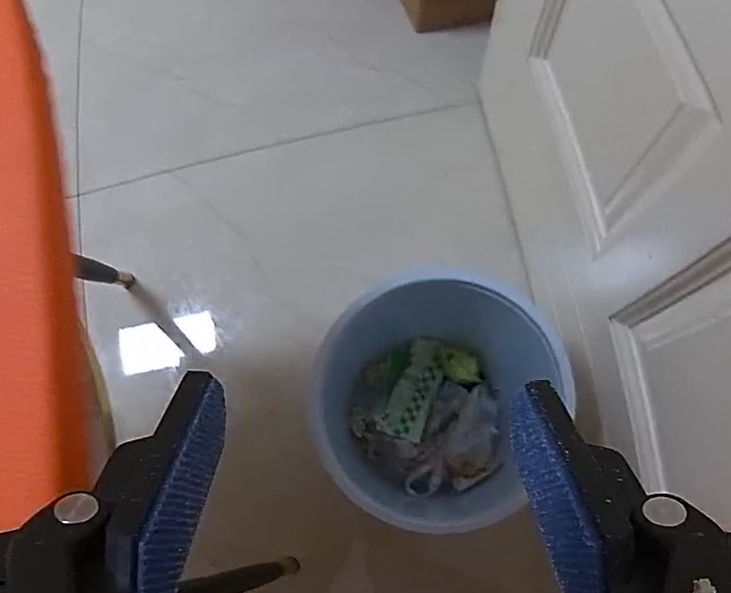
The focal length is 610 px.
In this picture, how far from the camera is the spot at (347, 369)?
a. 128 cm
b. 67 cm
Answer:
b.
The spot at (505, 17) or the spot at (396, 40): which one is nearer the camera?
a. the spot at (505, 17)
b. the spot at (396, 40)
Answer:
a.
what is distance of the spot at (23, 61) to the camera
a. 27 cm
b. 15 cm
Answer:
b.
